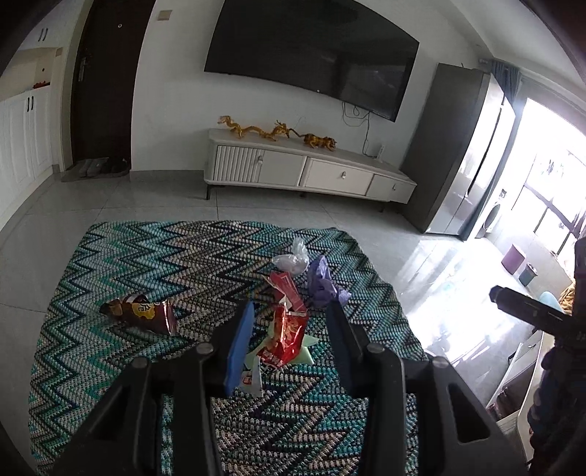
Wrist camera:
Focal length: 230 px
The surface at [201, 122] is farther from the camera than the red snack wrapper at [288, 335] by 103 centimeters.
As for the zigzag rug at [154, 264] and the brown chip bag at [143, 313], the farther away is the zigzag rug.
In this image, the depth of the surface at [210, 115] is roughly 125 centimeters.
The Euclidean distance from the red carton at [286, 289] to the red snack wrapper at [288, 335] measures 9 centimeters.
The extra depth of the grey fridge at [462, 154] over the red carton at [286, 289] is 105 centimeters.
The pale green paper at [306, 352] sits 23 centimeters from the camera.
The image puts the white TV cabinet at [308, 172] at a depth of 147 centimeters.
